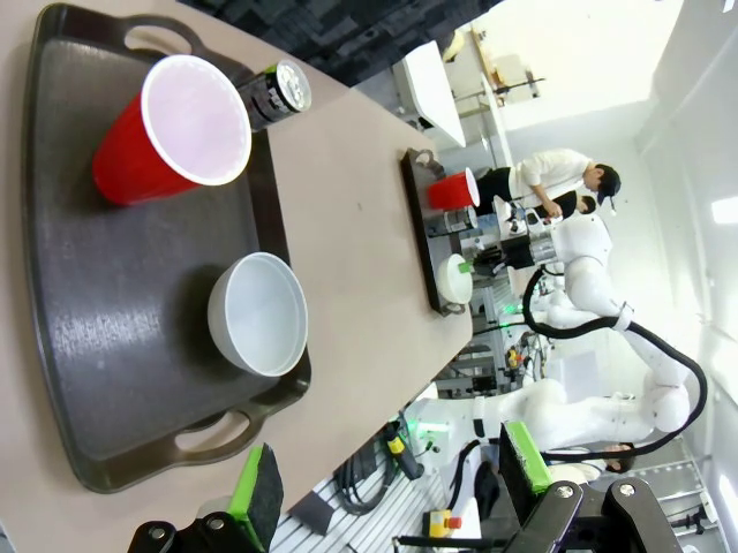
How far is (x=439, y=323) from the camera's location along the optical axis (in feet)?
3.353

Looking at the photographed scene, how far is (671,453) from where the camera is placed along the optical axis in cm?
369.9

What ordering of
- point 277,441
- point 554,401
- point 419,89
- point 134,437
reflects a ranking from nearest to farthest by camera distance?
point 134,437
point 277,441
point 554,401
point 419,89

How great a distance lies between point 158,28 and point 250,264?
28.1 centimetres

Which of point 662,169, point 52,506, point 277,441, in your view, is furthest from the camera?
point 662,169

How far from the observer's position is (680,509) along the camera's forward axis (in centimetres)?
307.4

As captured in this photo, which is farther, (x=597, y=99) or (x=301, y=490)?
(x=597, y=99)

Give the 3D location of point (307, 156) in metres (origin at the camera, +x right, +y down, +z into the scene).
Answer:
(-0.080, -0.196, 0.609)

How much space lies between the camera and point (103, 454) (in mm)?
267

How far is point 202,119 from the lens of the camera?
0.966 feet

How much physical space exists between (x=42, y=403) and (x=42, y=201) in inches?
5.84

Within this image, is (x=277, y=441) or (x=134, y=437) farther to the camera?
(x=277, y=441)

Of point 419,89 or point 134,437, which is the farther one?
point 419,89

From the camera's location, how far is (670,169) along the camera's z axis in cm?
360.4

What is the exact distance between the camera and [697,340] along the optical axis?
3.432 m

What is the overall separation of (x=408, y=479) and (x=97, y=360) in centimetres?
95.4

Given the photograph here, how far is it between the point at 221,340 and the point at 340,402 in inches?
10.61

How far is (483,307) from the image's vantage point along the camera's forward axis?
2.955 meters

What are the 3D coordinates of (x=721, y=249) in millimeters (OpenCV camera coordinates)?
(3365, -337, 2842)

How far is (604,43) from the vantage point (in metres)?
3.537

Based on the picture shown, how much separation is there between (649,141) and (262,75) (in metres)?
5.175

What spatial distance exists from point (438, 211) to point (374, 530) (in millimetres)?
790

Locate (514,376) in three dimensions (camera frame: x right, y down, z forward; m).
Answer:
(1.111, 0.650, 2.819)
